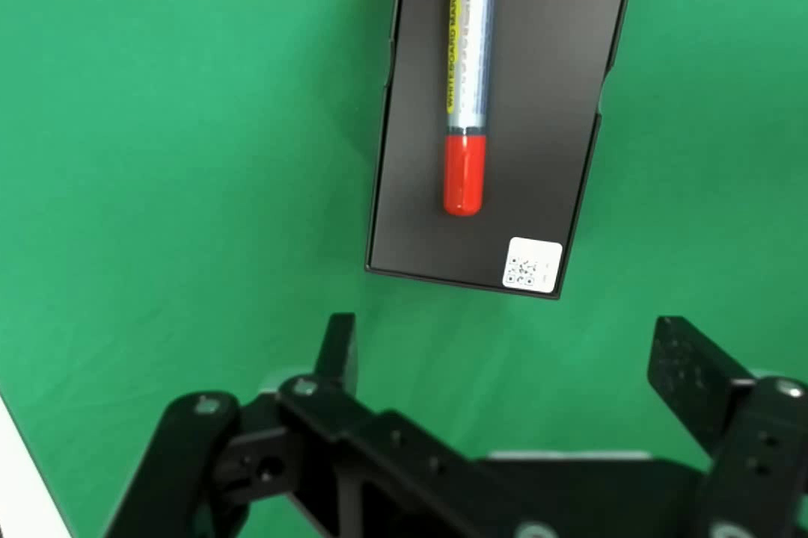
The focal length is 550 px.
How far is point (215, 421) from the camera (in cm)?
10.3
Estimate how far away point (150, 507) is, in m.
0.083
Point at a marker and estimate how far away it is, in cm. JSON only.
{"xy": [459, 170], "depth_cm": 24.5}
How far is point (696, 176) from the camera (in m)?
0.325
